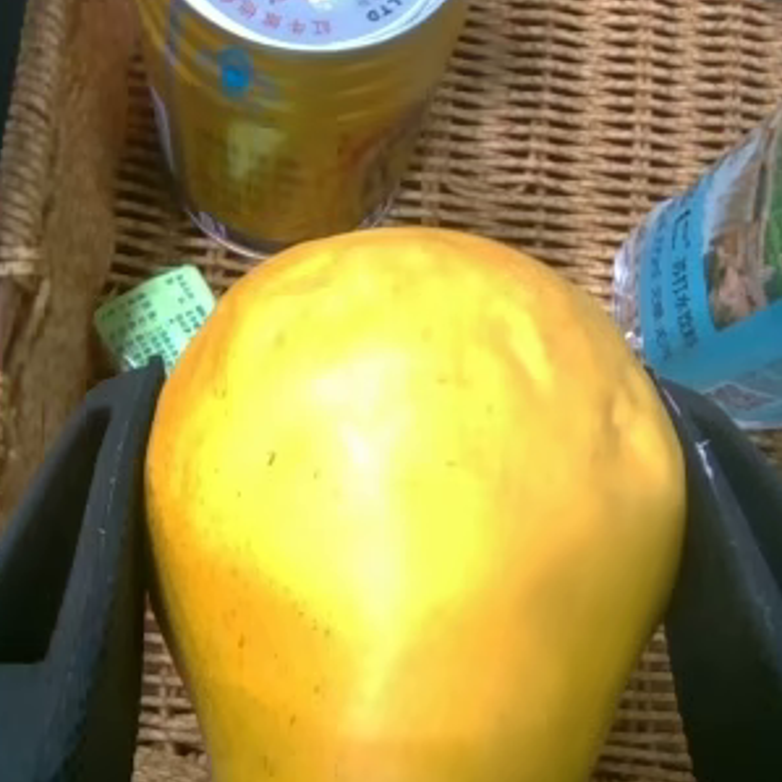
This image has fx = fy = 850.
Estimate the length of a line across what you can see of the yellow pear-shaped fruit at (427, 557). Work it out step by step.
True span: about 6.3 cm
Endpoints: (154, 554), (677, 561)
Span in the image = sqrt((677 - 154)^2 + (561 - 554)^2) = 523 px
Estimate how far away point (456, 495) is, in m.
0.08
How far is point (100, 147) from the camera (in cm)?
20.1
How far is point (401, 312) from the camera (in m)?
0.09
